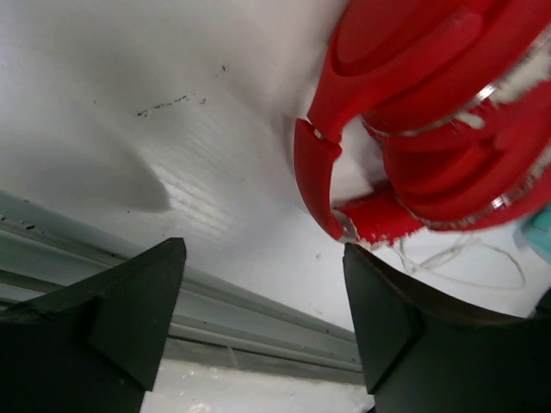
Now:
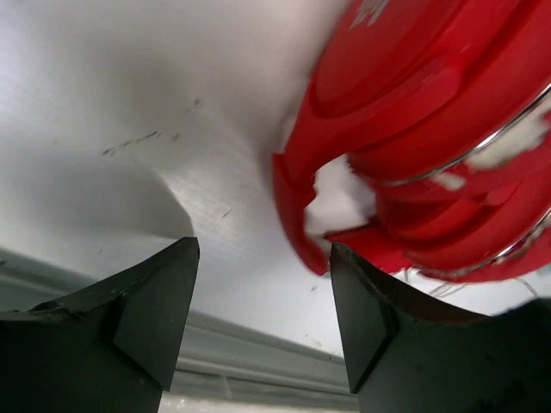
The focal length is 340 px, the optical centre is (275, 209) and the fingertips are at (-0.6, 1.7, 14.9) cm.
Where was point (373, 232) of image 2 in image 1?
[379, 200]
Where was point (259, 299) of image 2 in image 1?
[266, 267]
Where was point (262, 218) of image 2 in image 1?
[276, 183]
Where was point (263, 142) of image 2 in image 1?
[280, 109]
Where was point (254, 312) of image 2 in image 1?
[260, 280]
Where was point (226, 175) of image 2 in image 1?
[245, 141]
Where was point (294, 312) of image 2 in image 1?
[299, 280]
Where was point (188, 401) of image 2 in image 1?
[199, 369]
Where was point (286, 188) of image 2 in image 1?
[314, 146]
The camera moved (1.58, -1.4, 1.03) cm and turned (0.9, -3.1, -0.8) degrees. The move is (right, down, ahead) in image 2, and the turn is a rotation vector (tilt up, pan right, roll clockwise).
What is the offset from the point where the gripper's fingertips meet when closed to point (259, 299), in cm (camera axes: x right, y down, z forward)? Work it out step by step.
In image 1: (266, 267)
Lens distortion: small
With the camera's turn undone = (266, 267) rotated by (-0.9, 3.1, 0.8) degrees = (284, 273)
Parallax in y = 273 - 299 = -26 px
Pixels from centre = 273 - 209 = 64 px
Depth = (focal length * move down - pixels from centre * move ahead) / parallax = (340 * (-1.4) - 64 * 1.03) / (-26) = (-476 - 65.92) / (-26) = -541.92 / (-26) = 20.8 cm
Right of the camera = (x - centre x) * depth / focal length = (259 - 275) * 20.8 / 340 = -1.0 cm
Down from the camera = (y - centre y) * depth / focal length = (299 - 209) * 20.8 / 340 = 5.5 cm
From the fingertips = (right, down, depth) - fingertips = (-1.0, 5.5, 20.8) - (-0.6, 1.7, 14.9) = (-0.4, 3.8, 5.9) cm
Is that point where the fingertips would close? no
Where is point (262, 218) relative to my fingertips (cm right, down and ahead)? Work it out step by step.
In image 1: (276, 183)
Lens distortion: small
With the camera's turn undone = (276, 183) rotated by (-0.9, 3.1, 0.8) degrees = (295, 188)
Parallax in x = 295 - 262 = 33 px
Pixels from centre = 295 - 275 = 20 px
Depth = (focal length * move right - pixels from centre * move ahead) / parallax = (340 * 1.58 - 20 * 1.03) / 33 = (537.2 - 20.6) / 33 = 516.6 / 33 = 15.7 cm
Right of the camera = (x - centre x) * depth / focal length = (262 - 275) * 15.7 / 340 = -0.6 cm
Down from the camera = (y - centre y) * depth / focal length = (218 - 209) * 15.7 / 340 = 0.4 cm
From the fingertips = (right, down, depth) - fingertips = (-0.6, 0.4, 15.7) - (-0.6, 1.7, 14.9) = (0.0, -1.3, 0.8) cm
Is that point where the fingertips would close? maybe
